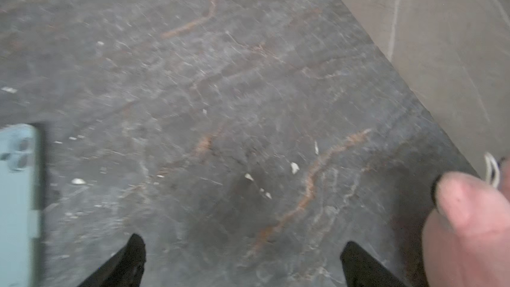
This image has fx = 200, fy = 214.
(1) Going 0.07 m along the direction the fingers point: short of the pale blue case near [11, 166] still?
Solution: yes
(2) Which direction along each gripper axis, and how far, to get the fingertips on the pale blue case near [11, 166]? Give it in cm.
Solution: 21.8 cm left, 2.3 cm down, 9.9 cm forward
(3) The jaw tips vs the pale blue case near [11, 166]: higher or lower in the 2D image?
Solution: lower
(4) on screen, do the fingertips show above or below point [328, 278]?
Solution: above
